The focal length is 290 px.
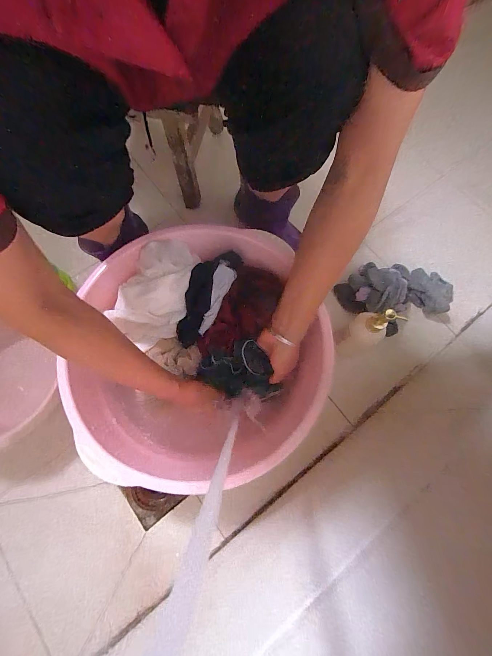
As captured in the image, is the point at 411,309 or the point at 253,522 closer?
the point at 253,522

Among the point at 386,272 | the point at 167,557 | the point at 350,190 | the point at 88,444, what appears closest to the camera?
the point at 350,190

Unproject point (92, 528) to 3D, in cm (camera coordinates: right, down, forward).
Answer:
(-26.7, 34.8, 49.5)

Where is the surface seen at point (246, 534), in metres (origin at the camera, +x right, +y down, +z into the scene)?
(0.002, 0.343, 0.475)

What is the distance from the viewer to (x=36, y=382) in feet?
1.85

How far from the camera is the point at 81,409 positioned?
396 millimetres

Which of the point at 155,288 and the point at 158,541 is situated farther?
the point at 158,541

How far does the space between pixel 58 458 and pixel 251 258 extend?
0.50m

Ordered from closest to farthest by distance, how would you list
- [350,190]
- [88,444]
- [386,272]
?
1. [350,190]
2. [88,444]
3. [386,272]

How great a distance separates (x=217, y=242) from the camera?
48.3 cm

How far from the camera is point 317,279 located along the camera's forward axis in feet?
1.23

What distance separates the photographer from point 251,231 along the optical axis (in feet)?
1.54

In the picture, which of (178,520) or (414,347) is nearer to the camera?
(178,520)

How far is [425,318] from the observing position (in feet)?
1.98

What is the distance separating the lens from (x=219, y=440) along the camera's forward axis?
45.7 cm

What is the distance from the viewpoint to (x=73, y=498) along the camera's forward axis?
50.4 cm

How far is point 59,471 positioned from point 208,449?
287 millimetres

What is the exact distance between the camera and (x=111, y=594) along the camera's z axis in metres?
0.46

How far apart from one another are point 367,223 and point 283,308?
0.15 metres

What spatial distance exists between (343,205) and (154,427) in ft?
1.38

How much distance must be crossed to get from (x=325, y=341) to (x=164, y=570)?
0.46 meters

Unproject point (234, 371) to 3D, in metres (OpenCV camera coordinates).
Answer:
(-0.020, 0.076, 0.494)

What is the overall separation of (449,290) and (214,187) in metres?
0.63
